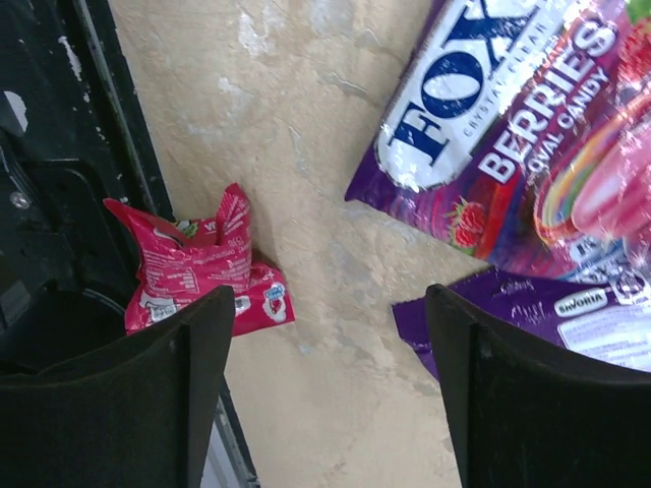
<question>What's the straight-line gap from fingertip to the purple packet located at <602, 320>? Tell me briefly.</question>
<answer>Distance is 14 centimetres.</answer>
